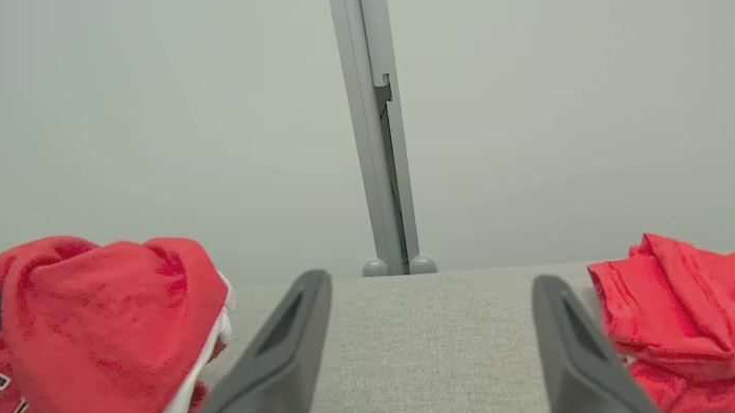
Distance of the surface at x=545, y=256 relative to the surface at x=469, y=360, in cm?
about 43.5 cm
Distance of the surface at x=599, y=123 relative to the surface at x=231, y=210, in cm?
about 51.7 cm
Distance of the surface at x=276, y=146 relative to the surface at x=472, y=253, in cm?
about 30.7 cm
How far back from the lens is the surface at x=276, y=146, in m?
about 0.718 m
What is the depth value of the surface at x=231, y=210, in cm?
about 76.6 cm
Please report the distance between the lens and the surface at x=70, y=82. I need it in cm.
about 74.3 cm
